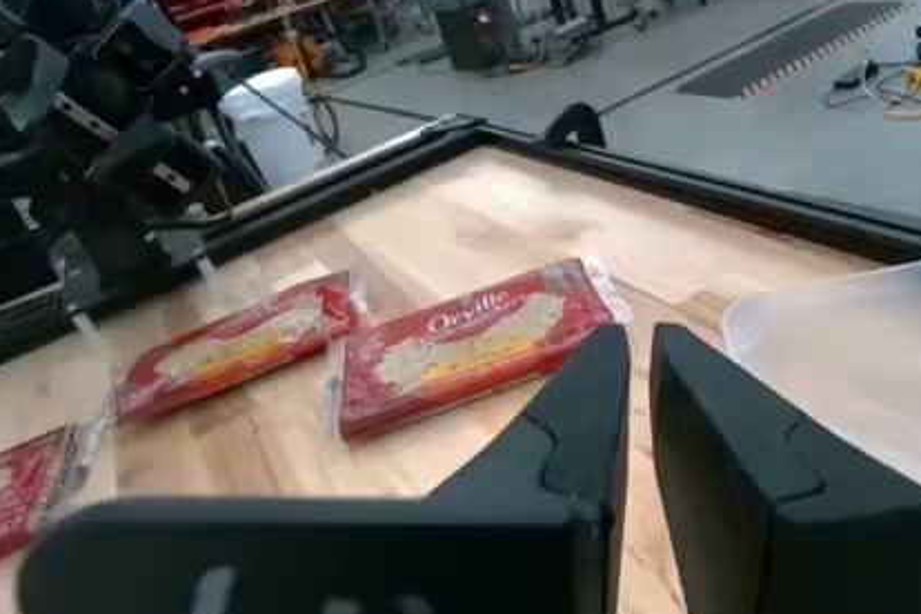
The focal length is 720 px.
the red popcorn bag located at column 490, row 339 lateral position vs fingertips - left 4.9 centimetres
